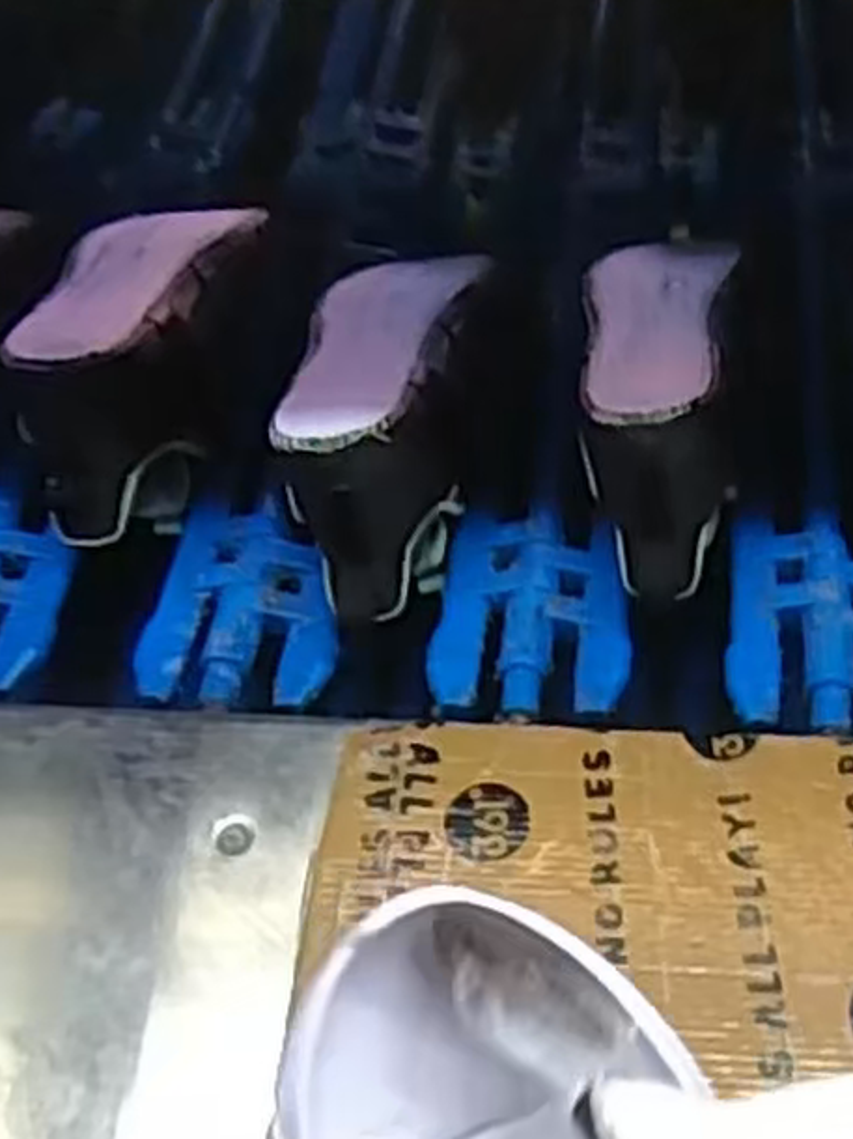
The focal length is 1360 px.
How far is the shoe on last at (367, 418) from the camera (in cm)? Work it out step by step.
Edges: (398, 261), (347, 623)
Actual span ~ 17.7 cm
Apparent span = sqrt((398 - 347)**2 + (623 - 261)**2) = 366 px
Depth = focal length * actual span / apparent span = 1360 * 17.7 / 366 = 65.8 cm
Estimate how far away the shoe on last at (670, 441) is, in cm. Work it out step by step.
Edges: (662, 243), (651, 601)
Actual span ~ 17.4 cm
Apparent span = sqrt((662 - 651)**2 + (601 - 243)**2) = 358 px
Depth = focal length * actual span / apparent span = 1360 * 17.4 / 358 = 66.1 cm
